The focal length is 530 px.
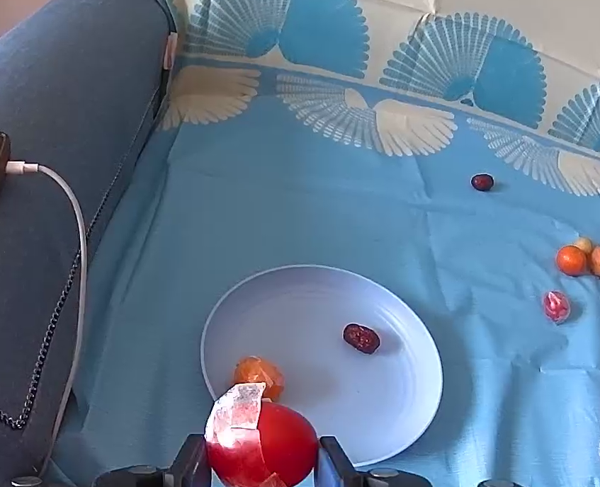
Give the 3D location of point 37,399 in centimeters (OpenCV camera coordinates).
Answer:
(-17.7, 10.1, 31.2)

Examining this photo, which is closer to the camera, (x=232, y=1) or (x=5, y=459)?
(x=5, y=459)

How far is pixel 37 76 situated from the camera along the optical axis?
42.9cm

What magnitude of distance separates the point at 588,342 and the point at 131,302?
463 mm

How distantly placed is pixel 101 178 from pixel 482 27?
0.585 m

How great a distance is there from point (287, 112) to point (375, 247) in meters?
0.271

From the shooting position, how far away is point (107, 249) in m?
0.480

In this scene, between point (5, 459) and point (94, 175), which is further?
point (94, 175)

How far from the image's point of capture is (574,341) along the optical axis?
1.637ft

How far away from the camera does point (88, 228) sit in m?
0.446

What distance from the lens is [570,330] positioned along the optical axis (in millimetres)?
511

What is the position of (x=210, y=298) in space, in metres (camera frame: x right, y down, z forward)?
(-0.079, 0.048, 0.459)

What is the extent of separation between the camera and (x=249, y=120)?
702 mm

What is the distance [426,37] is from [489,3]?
117 mm

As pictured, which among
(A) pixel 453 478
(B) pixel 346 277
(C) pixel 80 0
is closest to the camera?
(A) pixel 453 478

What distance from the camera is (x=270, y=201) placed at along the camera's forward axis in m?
0.580

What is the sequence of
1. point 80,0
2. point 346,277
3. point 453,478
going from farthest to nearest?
point 80,0 > point 346,277 > point 453,478

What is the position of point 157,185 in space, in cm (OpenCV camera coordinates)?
(-15.5, -6.7, 56.3)

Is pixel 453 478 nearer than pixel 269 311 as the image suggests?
Yes

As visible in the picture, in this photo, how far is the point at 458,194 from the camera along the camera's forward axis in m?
0.653

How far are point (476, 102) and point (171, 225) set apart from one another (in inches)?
20.83

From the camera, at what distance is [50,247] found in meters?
0.352

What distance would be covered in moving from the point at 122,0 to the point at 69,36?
0.155 metres
